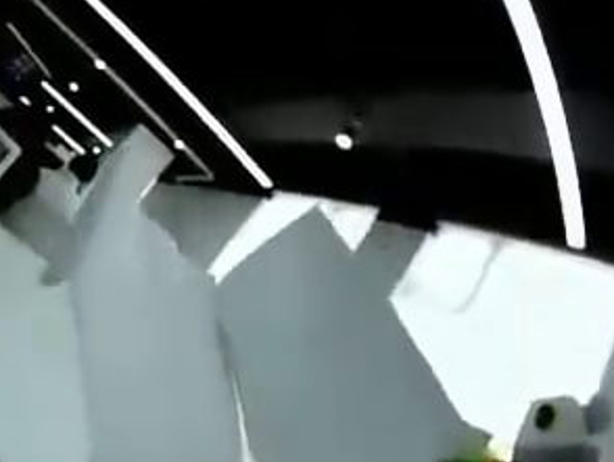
The real-world distance between the point at (567, 72) and the point at (477, 237) is approximately 1.62 m.
The estimated depth of the point at (450, 354) from the camera is 2.75 m.
The depth of the point at (74, 86) is 5.74 m.
Of the pair the point at (441, 251) and the point at (567, 72), the one farther out is the point at (441, 251).
